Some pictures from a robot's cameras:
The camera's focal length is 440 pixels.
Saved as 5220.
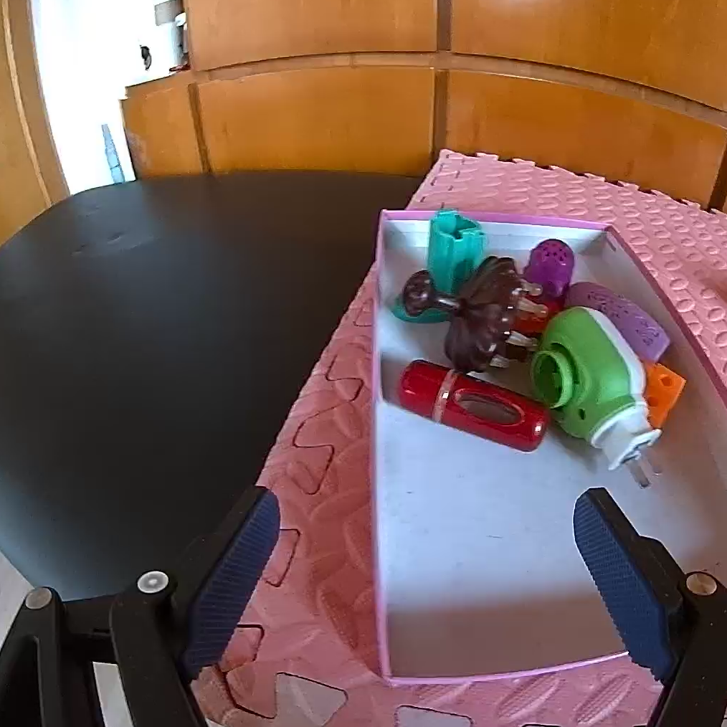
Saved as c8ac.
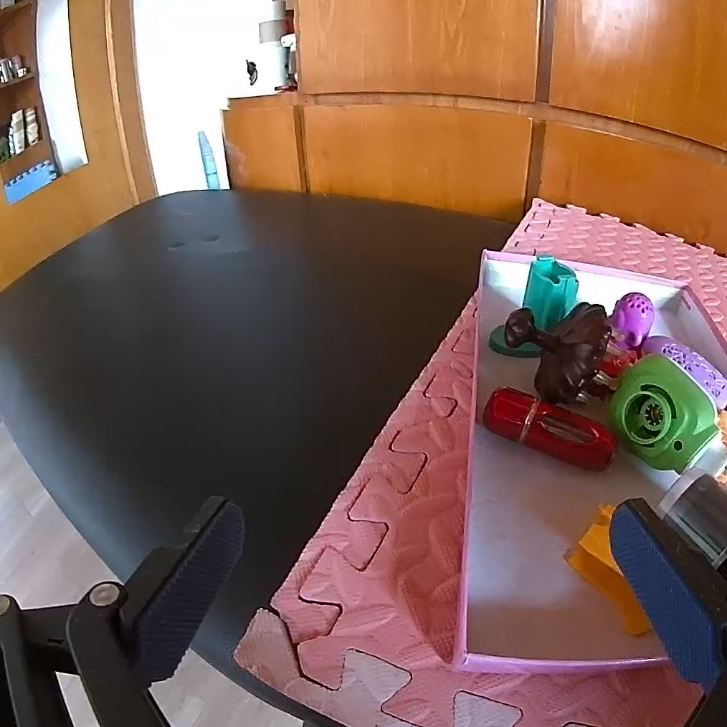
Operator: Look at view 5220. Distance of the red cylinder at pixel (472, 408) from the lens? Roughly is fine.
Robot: Approximately 20cm.
